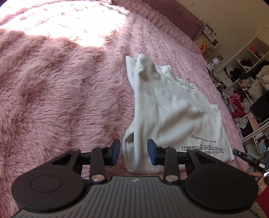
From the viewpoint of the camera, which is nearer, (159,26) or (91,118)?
(91,118)

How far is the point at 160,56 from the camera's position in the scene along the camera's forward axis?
49.9cm

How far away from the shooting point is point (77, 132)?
5.82 inches

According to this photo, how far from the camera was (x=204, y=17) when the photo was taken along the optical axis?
1474 millimetres

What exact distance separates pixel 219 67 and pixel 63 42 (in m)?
3.09

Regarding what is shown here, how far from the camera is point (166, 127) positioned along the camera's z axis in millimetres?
231

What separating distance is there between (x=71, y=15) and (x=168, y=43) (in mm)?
854

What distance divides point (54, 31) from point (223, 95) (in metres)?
2.73

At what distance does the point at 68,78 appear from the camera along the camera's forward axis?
177mm

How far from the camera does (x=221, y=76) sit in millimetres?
2334

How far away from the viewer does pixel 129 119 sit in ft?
0.72

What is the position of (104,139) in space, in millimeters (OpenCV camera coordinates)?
(-41, 36, 164)

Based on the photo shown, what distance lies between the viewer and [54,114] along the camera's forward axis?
0.445ft

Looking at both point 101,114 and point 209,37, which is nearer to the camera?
point 101,114

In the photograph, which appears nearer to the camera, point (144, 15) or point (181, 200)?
point (181, 200)

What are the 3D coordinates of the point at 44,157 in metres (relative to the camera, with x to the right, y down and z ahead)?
(-0.097, 0.049, 0.104)

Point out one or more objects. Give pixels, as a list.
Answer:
- red sleeve [263, 200]

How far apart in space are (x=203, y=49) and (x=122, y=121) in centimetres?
205.7
